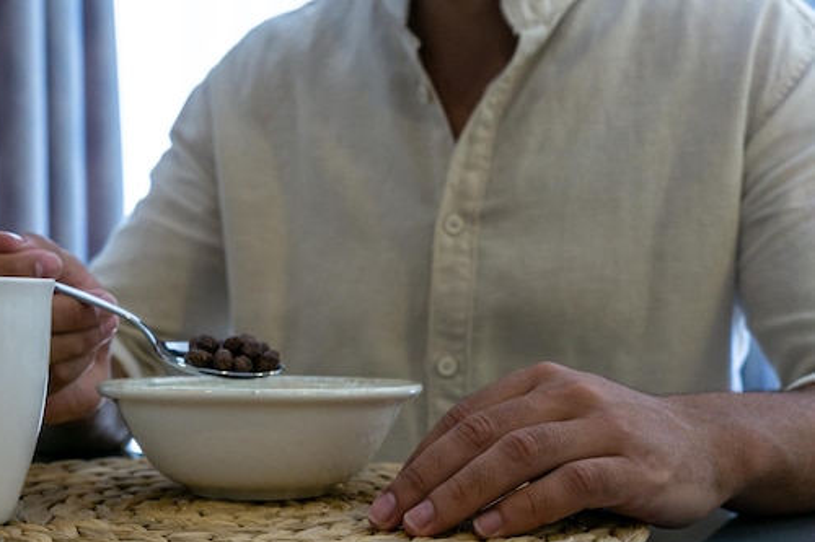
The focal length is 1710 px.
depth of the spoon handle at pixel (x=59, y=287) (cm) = 83
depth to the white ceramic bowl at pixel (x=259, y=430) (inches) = 30
